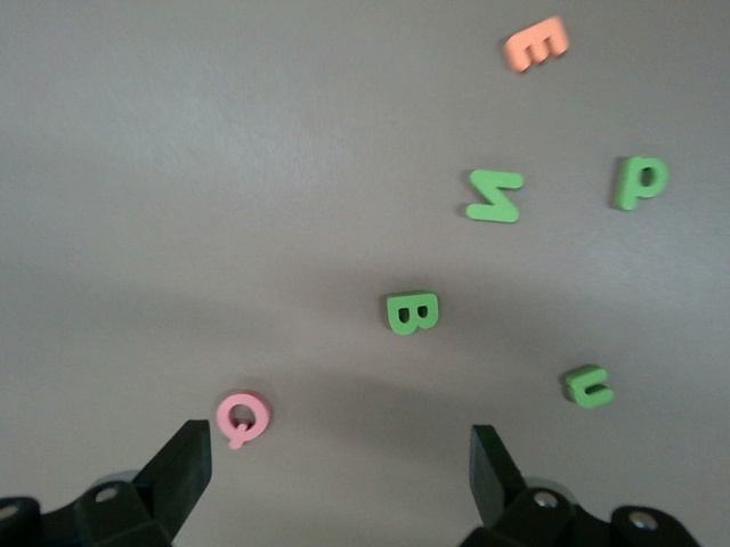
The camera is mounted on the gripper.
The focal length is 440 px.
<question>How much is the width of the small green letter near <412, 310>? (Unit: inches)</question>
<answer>1.3 inches</answer>
